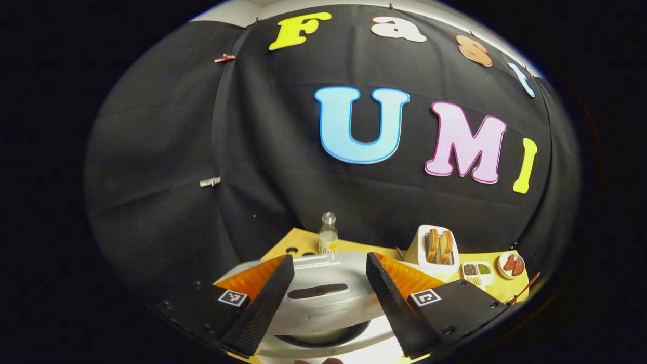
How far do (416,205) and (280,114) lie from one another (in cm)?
64.0

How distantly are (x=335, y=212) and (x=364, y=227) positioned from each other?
0.447ft

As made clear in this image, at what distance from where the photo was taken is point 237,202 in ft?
2.497

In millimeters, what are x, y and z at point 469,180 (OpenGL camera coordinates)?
(522, 11, -424)

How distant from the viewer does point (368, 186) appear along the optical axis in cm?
57.4

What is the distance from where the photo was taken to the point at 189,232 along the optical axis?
56.0cm

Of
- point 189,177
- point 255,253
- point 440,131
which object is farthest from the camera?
point 255,253

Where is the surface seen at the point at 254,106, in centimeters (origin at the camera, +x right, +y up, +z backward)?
(-28.7, 35.9, -58.6)

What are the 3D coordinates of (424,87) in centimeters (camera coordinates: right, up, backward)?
(34.8, 37.5, -40.8)

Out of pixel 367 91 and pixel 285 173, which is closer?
pixel 367 91

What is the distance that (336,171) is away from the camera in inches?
23.23

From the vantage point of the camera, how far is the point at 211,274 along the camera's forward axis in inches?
25.28

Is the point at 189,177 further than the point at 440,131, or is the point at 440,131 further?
the point at 189,177

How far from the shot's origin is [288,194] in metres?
0.672

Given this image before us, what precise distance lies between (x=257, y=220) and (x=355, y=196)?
518mm

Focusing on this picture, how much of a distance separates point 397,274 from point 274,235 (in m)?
0.792

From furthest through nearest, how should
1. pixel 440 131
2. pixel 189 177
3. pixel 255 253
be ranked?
pixel 255 253 → pixel 189 177 → pixel 440 131

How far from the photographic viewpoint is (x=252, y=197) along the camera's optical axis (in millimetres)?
736

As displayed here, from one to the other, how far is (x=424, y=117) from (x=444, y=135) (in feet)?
0.330

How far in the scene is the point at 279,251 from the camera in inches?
21.24

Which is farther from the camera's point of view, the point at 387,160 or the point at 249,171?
the point at 249,171

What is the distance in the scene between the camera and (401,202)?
55.4cm

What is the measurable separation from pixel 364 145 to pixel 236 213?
720mm
